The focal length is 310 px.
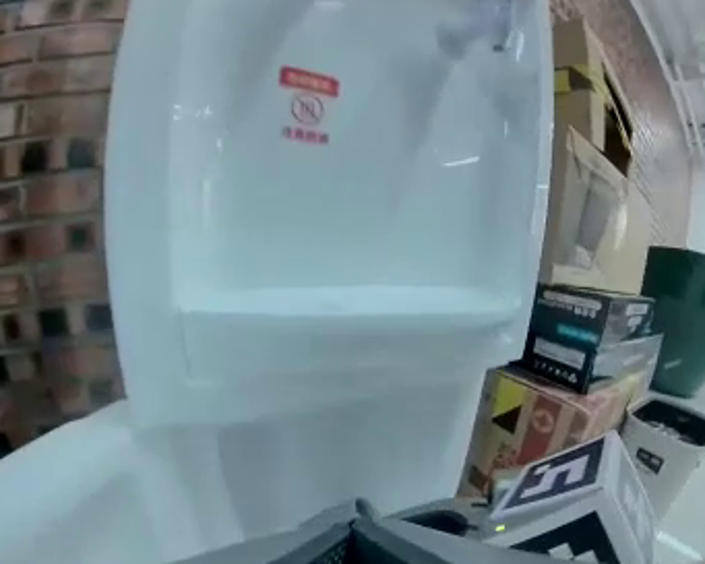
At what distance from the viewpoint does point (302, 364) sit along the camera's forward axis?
0.137 metres

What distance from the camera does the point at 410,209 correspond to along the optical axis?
8.02 inches

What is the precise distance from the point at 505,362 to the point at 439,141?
0.173 m

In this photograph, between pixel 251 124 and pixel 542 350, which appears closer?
pixel 251 124

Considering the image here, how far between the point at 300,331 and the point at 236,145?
96 millimetres

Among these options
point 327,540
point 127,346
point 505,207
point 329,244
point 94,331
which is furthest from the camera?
point 94,331

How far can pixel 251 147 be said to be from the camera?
15.0 centimetres

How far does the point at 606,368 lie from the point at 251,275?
545 mm

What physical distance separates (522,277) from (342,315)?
0.561ft

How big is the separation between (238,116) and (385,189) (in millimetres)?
91

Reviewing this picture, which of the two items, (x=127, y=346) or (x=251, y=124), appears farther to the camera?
(x=251, y=124)

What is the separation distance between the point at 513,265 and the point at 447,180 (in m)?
0.083

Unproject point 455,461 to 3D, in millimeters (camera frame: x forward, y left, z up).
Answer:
(303, -120, -200)

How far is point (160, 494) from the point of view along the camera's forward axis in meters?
0.127

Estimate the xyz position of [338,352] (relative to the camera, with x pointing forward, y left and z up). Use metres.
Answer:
(0.140, 0.007, -0.032)

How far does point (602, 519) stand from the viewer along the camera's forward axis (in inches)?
3.22

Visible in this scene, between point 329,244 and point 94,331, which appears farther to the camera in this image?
point 94,331

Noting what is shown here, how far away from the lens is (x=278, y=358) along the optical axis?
13.1 centimetres

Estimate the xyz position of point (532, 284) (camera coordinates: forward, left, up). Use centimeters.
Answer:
(23.3, -14.4, 0.3)

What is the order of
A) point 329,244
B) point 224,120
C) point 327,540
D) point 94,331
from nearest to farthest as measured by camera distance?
point 327,540 → point 224,120 → point 329,244 → point 94,331

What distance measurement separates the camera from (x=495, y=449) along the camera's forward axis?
0.450 m

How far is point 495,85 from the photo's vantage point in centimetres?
22.1

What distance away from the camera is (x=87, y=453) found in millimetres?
97
